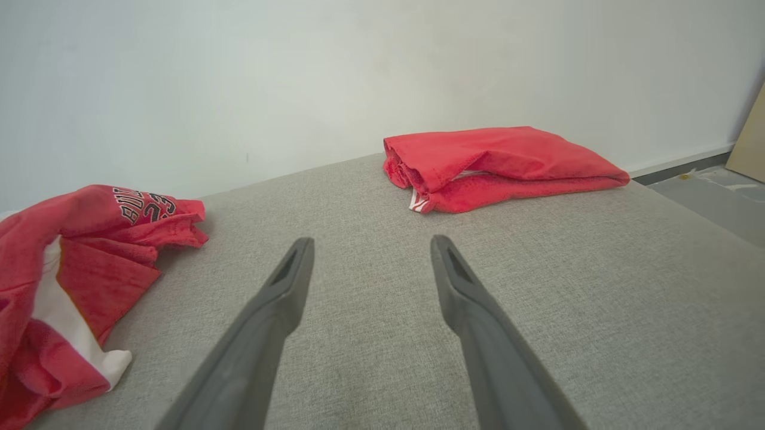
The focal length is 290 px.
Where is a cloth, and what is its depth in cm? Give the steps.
Position in the image: (468, 169)
Opposite edges: (388, 176), (606, 160)
Apparent size = sqrt((606 - 388)^2 + (176 - 160)^2) = 219 px
Physical size: about 22.2 cm
Depth = focal length * physical size / apparent size = 290 * 22.2 / 219 = 29.4 cm
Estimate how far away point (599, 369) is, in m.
0.150
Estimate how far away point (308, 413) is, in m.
0.155
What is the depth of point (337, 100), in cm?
54.3
